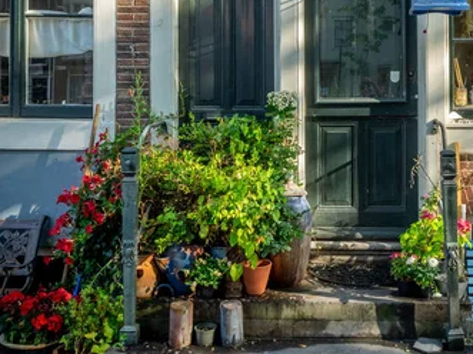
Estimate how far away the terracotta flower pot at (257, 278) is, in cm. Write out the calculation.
Opposite edges: (259, 260), (259, 296)
Real size: about 23.7 cm
Size in pixels = 296 - 260 = 36 px
Focal length: about 720 px
Distance from the camera = focal length * real size / size in pixels = 720 * 23.7 / 36 = 474.0 cm
